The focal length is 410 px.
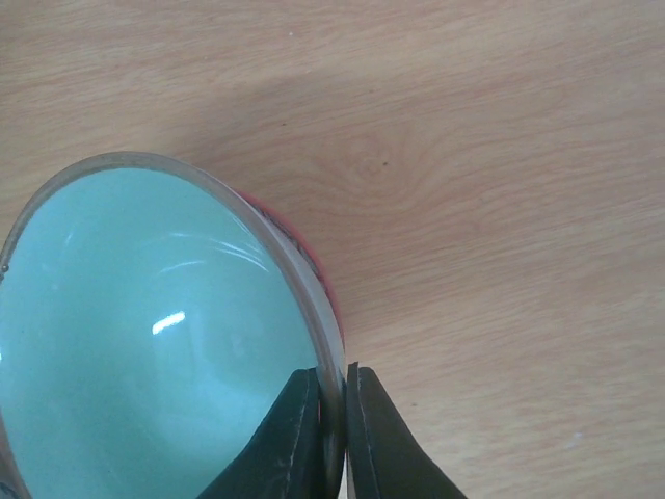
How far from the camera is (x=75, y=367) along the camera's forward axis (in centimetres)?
12.7

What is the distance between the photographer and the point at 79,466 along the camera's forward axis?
0.123m

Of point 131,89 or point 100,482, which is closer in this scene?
point 100,482

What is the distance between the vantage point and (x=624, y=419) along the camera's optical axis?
0.186 metres

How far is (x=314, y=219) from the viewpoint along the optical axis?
0.638ft

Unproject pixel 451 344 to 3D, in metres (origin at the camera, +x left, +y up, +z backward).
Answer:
(-0.056, -0.045, -0.189)

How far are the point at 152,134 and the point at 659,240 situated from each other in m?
0.251

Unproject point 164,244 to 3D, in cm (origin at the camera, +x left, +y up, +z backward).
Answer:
(5.1, 0.1, -12.6)

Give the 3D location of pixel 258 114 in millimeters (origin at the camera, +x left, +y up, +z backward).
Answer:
(35, 64, -199)

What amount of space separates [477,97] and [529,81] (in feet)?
0.092

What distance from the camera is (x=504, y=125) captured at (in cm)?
20.0

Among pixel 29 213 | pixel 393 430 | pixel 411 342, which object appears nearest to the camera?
pixel 393 430

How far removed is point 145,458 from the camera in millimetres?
130

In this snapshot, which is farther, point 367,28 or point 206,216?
point 367,28

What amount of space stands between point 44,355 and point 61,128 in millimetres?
126

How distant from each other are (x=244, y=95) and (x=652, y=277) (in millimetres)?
215

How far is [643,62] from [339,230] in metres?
0.176

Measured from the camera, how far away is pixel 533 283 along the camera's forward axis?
0.192 metres

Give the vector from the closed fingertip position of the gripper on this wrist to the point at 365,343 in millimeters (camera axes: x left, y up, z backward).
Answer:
(-16, -11, -93)

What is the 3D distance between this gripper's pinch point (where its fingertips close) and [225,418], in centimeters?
5.7

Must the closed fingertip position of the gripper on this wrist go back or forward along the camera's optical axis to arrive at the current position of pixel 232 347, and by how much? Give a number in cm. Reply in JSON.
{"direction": "forward", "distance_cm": 3.8}

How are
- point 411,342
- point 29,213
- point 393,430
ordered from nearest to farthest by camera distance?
point 393,430
point 29,213
point 411,342

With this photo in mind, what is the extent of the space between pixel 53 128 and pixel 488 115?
0.701 feet

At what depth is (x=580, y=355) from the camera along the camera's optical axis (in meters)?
0.189

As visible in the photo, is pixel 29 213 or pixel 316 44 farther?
pixel 316 44

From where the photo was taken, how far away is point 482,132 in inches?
7.84

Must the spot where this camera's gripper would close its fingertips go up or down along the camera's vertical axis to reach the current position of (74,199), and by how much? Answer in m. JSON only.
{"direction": "up", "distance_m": 0.047}
